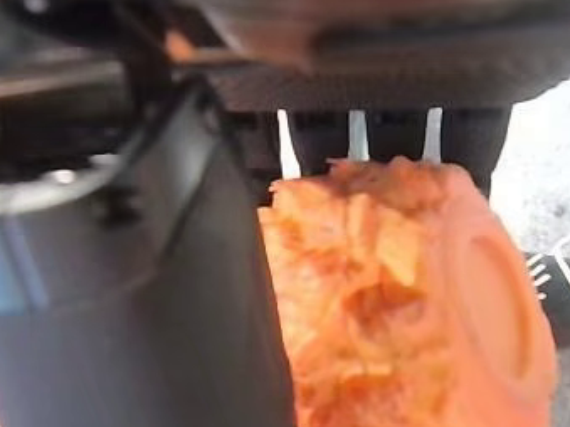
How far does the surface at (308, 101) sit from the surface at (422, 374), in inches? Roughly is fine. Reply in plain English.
Looks like 2 in.
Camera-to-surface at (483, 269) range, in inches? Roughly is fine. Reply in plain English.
That's 4 in.
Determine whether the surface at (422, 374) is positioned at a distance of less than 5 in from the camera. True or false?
true
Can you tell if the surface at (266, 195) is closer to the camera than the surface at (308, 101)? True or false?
false
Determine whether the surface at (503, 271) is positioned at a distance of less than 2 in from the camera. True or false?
false
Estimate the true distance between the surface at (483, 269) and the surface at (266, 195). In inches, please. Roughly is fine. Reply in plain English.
roughly 2 in
